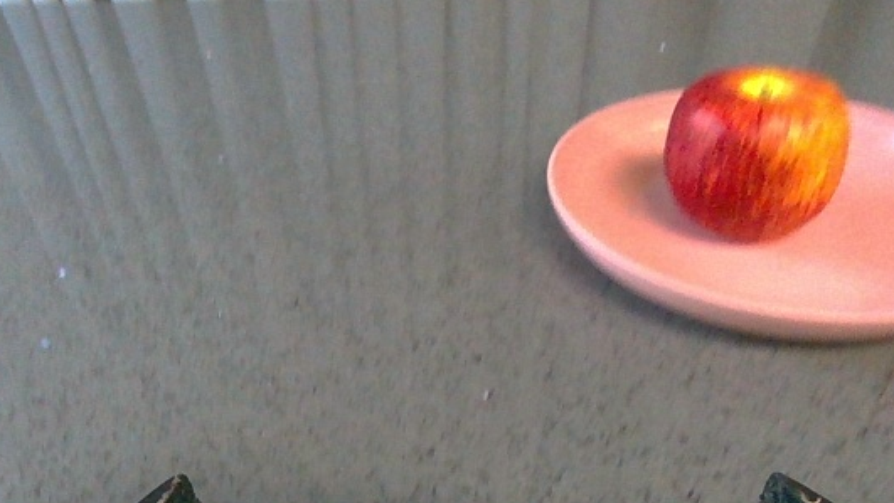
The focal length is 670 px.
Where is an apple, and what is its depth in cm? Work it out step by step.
Pixel: (756, 150)
Edges: (668, 136), (843, 171)
Span in pixels = sqrt((843 - 668)^2 + (171 - 136)^2) = 178 px
Real span ≈ 7.0 cm
Distance from the camera = focal length * real span / span in pixels = 670 * 7.0 / 178 = 26.3 cm
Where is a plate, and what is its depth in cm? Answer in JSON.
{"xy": [627, 232], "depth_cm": 31.2}
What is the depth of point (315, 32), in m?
0.602
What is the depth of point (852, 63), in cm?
46.8
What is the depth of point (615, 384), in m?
0.247
